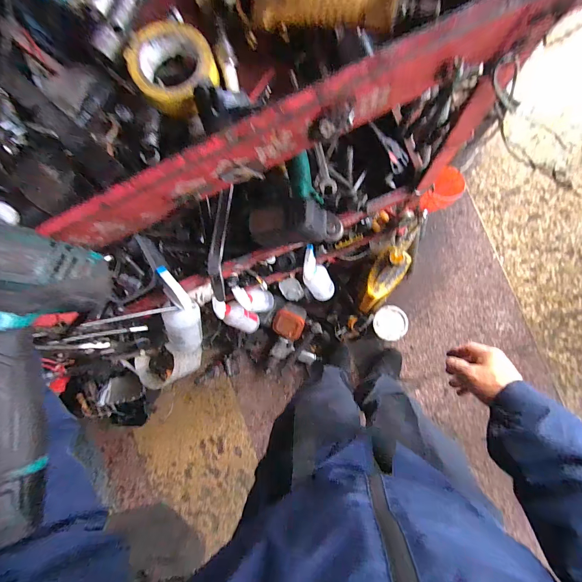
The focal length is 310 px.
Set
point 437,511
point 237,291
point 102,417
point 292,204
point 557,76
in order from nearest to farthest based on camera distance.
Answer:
1. point 437,511
2. point 292,204
3. point 237,291
4. point 557,76
5. point 102,417

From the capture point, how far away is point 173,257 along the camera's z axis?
62.3 centimetres

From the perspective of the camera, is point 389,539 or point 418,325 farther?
point 418,325

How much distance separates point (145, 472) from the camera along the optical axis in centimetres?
146.0

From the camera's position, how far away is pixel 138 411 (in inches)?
50.26

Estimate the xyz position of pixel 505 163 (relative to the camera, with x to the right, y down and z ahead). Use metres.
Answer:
(0.810, -0.482, 1.168)

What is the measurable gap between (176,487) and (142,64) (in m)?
1.65

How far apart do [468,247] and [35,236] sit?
1315mm

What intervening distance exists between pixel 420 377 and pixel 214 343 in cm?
85.1

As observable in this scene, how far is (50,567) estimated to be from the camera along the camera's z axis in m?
0.21

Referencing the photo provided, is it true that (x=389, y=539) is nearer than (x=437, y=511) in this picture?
Yes

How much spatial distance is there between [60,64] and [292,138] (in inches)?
8.96

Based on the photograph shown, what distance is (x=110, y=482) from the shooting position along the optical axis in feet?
4.89

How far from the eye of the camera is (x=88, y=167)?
0.24 m

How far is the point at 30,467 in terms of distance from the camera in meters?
0.19

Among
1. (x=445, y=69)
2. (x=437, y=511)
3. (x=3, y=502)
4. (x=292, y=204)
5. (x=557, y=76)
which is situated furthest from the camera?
(x=557, y=76)

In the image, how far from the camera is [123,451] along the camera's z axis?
1477 millimetres

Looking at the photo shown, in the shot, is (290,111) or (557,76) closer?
(290,111)

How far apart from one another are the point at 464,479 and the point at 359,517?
398 mm

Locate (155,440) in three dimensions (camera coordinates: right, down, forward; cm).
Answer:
(-63.1, 69.8, 143.8)

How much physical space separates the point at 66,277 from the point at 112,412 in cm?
138.4

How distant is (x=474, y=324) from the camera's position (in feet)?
3.92

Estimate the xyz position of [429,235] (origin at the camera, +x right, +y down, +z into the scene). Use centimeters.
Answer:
(54.2, -21.8, 120.6)
